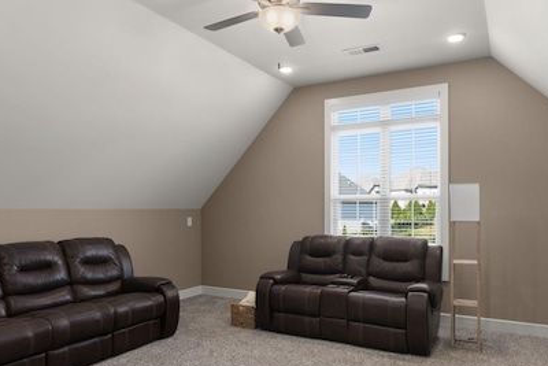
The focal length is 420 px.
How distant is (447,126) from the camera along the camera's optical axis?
480cm

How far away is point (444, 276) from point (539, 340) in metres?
1.10

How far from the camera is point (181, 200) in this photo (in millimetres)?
6231

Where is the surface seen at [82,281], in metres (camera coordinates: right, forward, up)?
(-1.89, 4.29, -0.99)

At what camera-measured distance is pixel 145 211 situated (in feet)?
19.2

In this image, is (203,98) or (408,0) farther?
(203,98)

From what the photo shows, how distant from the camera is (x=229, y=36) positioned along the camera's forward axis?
4200 millimetres

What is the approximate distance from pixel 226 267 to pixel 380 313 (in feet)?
9.84

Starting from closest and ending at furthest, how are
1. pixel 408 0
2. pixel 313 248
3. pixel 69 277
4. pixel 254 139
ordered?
pixel 408 0 → pixel 69 277 → pixel 313 248 → pixel 254 139

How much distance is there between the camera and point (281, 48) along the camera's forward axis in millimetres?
4493

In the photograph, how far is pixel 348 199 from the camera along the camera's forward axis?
5.45 metres

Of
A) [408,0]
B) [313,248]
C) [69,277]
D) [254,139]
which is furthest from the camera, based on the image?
[254,139]

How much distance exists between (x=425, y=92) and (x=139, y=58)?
313cm

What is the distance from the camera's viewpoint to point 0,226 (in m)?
4.32

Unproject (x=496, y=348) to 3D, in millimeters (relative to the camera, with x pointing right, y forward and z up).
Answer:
(2123, 3807, -1579)

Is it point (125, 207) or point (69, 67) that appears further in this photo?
point (125, 207)

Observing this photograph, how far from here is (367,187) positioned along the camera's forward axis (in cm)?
533

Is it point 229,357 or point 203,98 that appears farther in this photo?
point 203,98

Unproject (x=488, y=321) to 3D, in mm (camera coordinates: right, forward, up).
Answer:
(2353, 4410, -1517)

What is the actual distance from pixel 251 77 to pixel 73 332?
3.28m

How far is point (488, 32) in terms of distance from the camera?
156 inches

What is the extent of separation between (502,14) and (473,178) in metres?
1.90

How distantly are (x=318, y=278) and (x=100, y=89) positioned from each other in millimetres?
2962
